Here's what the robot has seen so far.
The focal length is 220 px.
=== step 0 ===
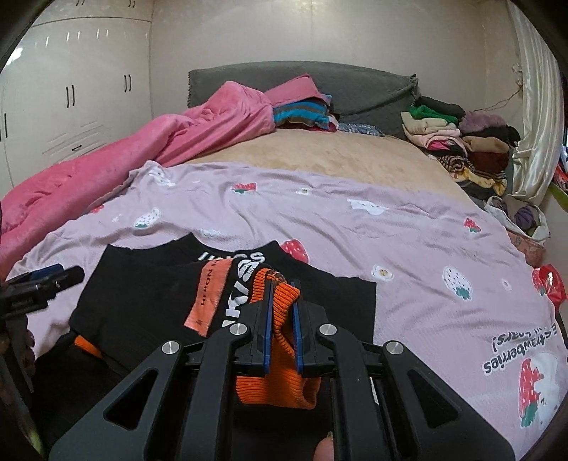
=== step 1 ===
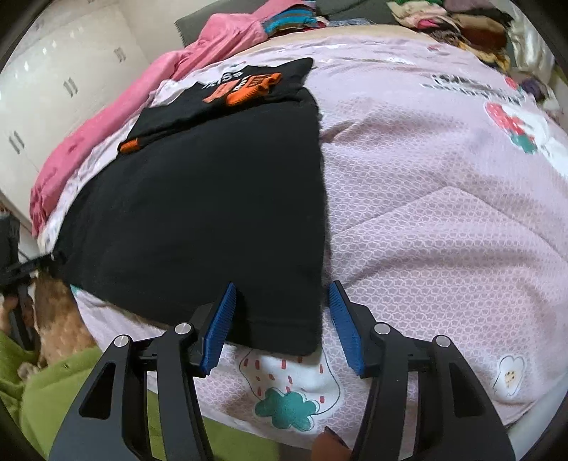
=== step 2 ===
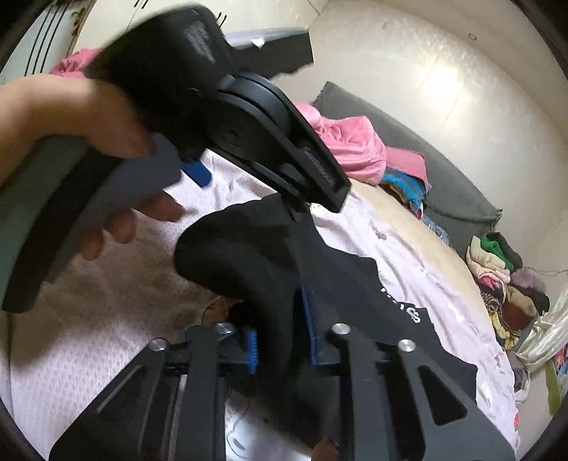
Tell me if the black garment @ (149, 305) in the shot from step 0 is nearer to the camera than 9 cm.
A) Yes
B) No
B
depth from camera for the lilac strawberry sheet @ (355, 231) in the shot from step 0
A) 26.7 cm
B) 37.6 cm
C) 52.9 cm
B
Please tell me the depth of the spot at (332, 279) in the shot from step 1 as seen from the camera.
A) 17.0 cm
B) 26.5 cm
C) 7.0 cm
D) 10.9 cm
D
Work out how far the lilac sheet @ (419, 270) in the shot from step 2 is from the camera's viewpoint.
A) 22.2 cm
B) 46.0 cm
B
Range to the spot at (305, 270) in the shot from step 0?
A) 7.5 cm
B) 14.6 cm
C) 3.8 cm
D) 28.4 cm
D
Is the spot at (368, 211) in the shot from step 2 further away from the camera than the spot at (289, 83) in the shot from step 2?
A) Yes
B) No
B
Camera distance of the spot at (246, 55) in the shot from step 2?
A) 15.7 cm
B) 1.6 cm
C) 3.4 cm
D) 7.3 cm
D
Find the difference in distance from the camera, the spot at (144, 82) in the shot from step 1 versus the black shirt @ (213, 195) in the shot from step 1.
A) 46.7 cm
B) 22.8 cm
A
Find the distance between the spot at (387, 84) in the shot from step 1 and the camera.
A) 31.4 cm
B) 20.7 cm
B
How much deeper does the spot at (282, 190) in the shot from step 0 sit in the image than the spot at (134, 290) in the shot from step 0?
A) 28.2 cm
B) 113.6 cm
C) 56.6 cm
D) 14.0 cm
A
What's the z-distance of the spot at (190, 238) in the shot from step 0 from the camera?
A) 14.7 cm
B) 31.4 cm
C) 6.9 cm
B
